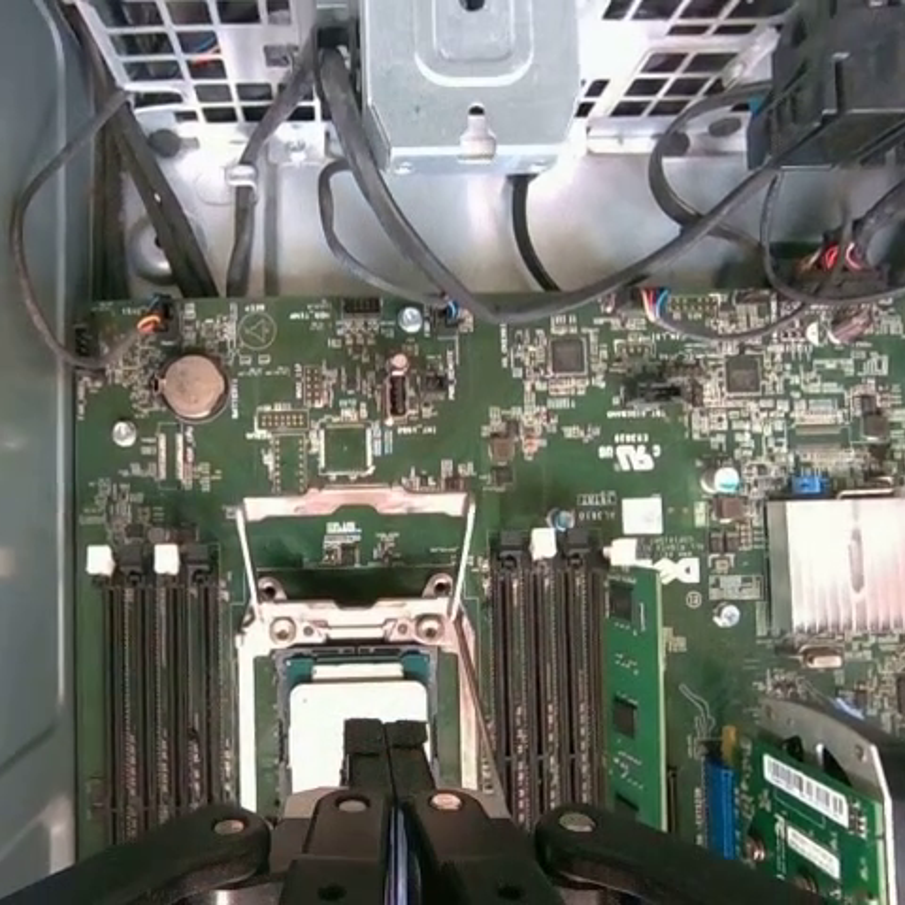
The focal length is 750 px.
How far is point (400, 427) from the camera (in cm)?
24.4
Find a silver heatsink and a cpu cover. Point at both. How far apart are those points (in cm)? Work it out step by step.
Silver heatsink: at (855, 562), depth ≈ 23.3 cm
Cpu cover: at (351, 498), depth ≈ 24.2 cm
Gap across the image ≈ 16.0 cm
Depth gap = 24.2 − 23.3 = 0.9 cm
Straight-line distance = √(gap across the image² + depth gap²) = √(16.0² + 0.9²) = 16.0 cm
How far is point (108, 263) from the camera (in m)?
0.260
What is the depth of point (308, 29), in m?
0.205
